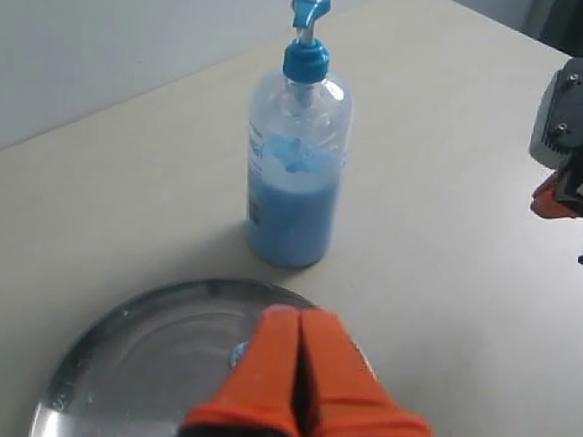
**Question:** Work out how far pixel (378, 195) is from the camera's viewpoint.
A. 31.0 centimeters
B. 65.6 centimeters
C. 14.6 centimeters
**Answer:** B.

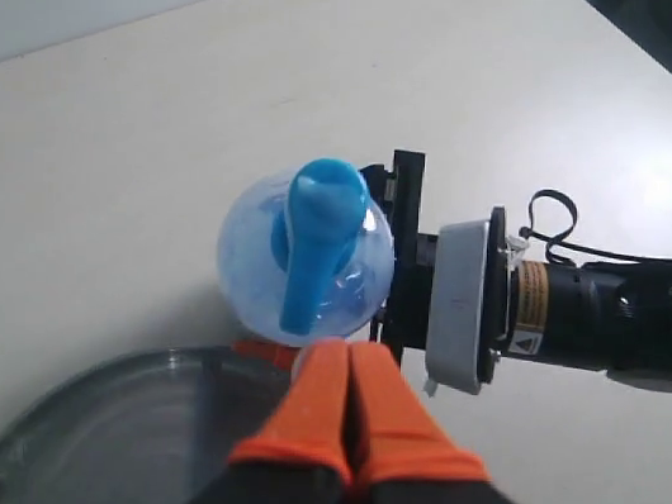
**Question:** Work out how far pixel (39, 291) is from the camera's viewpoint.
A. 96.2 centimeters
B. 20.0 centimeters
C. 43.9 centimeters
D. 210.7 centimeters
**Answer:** C.

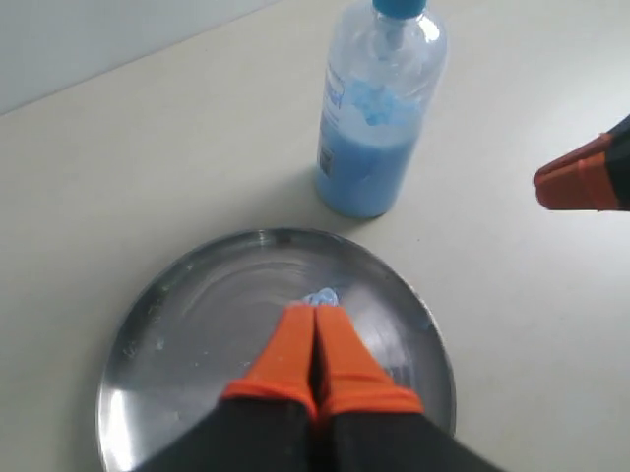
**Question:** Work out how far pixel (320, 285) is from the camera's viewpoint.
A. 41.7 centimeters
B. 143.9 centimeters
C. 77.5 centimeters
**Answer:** A.

